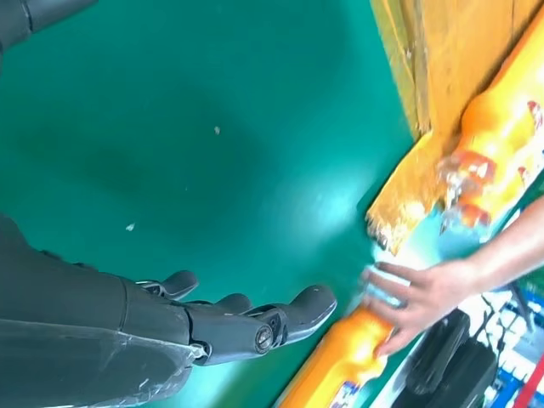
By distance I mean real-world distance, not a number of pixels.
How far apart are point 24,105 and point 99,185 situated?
0.190 ft

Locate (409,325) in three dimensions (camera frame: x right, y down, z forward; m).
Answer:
(0.158, 0.141, 0.437)

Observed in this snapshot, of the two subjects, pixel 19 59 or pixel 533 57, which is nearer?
pixel 19 59

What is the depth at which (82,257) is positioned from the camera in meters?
0.22

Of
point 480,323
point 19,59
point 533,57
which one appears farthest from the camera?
point 480,323

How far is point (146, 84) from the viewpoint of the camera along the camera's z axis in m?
0.21

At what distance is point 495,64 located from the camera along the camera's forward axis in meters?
0.46

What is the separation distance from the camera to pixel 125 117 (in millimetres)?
206

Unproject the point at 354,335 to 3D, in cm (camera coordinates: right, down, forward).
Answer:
(9.6, 15.5, 43.9)

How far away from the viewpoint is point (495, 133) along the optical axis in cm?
42.1

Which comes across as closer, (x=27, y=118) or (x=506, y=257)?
(x=27, y=118)

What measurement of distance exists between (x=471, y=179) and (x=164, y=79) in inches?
14.38

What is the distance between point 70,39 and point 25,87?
3.2 centimetres

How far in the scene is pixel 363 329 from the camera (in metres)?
0.44

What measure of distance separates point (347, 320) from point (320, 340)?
0.04 m

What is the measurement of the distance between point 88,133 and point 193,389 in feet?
0.86

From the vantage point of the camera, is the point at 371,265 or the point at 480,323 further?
the point at 480,323

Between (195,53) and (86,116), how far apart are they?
76mm

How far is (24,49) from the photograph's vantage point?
162 mm

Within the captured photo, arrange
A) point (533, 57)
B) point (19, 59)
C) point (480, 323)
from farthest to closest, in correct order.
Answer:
point (480, 323) > point (533, 57) > point (19, 59)

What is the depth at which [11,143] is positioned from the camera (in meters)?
0.17

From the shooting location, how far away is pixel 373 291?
49.0 centimetres

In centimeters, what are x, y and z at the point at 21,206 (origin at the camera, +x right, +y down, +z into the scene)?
(-13.5, 0.1, 18.5)
